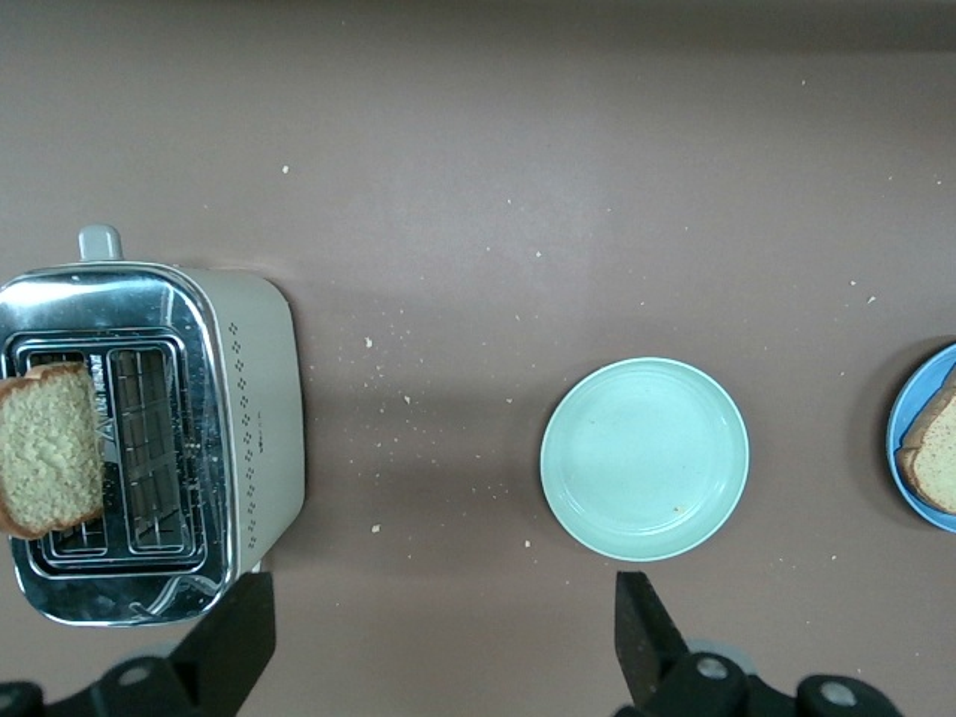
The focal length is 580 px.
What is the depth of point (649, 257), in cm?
54.7
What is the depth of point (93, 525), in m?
0.39
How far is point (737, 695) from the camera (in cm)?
9.6
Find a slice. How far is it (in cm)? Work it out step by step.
Pixel: (51, 466)
Edges: (51, 365), (51, 529)
Apparent span = 529 - 365 = 164 px
Physical span: about 10.4 cm
Depth = focal length * physical span / apparent span = 580 * 10.4 / 164 = 36.8 cm
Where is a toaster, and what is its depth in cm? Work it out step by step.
Pixel: (187, 350)
Edges: (143, 263), (165, 621)
Apparent span = sqrt((165 - 143)^2 + (621 - 263)^2) = 359 px
Physical span: about 24.3 cm
Depth = focal length * physical span / apparent span = 580 * 24.3 / 359 = 39.3 cm
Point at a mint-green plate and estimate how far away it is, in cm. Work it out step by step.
Pixel: (646, 451)
Edges: (541, 459), (747, 459)
Apparent span = 747 - 541 = 206 px
Physical span: about 19.8 cm
Depth = focal length * physical span / apparent span = 580 * 19.8 / 206 = 55.7 cm
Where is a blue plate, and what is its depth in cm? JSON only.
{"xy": [931, 374], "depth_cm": 54.9}
